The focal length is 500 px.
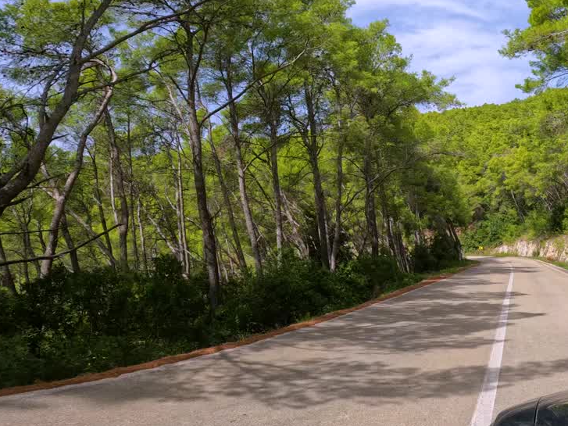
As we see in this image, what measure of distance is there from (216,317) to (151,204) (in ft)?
67.9

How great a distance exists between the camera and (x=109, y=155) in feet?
77.0

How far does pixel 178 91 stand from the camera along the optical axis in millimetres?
20666

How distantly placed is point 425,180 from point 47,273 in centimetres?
2540

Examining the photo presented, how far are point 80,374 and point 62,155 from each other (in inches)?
622

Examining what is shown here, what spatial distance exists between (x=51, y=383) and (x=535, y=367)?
5838 mm

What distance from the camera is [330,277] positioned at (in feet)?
56.6

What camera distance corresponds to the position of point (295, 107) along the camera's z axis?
21578 millimetres

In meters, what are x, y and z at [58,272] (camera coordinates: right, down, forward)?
(-4.47, 1.18, 10.81)

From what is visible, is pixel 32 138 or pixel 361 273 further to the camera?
pixel 361 273

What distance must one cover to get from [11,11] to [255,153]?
1167 centimetres

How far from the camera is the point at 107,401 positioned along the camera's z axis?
5479mm

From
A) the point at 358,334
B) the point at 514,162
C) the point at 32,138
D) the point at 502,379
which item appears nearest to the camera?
the point at 502,379

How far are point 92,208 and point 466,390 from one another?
93.4 feet

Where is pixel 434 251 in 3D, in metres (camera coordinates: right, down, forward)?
(12.17, 3.09, 38.88)

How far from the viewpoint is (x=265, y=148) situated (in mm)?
22046

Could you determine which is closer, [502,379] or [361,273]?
[502,379]

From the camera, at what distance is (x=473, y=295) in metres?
16.2

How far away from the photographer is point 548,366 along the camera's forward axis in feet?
19.9

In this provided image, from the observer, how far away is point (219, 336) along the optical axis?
12177mm

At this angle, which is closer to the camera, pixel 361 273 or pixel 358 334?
pixel 358 334

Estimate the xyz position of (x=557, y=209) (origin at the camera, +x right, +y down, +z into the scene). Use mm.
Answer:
(28341, -274, 48240)

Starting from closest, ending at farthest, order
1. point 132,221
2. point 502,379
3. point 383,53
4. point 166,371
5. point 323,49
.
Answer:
point 502,379
point 166,371
point 323,49
point 383,53
point 132,221
